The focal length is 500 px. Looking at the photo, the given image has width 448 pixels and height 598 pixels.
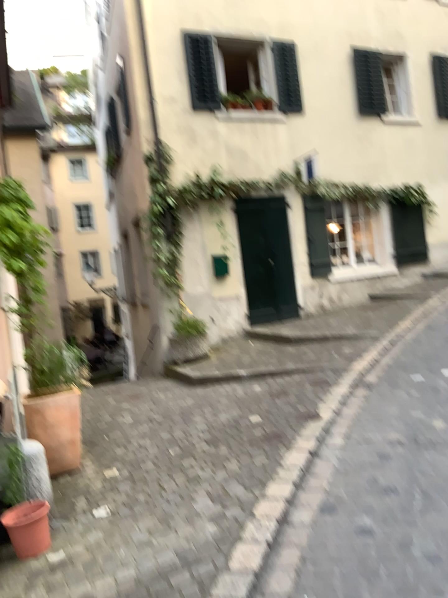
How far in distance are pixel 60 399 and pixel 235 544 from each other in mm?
2002

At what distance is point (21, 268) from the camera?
4.03 m

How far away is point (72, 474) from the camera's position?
389 centimetres

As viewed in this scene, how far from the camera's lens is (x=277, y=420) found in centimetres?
420

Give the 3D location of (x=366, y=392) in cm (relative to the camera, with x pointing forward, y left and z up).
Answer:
(457, -129, -87)

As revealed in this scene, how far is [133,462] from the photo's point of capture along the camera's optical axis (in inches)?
154

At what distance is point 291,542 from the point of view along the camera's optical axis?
98.6 inches

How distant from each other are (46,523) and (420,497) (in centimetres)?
210

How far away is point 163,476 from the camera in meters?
3.53

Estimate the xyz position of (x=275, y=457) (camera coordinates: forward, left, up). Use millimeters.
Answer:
(3477, -350, -1114)

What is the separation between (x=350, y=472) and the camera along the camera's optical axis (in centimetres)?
315

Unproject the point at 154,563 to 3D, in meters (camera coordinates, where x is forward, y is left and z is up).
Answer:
(2.47, 0.35, -1.31)

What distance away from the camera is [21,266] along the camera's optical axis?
4008 millimetres

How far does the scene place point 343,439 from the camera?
144 inches

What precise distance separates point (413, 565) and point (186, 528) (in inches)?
46.4
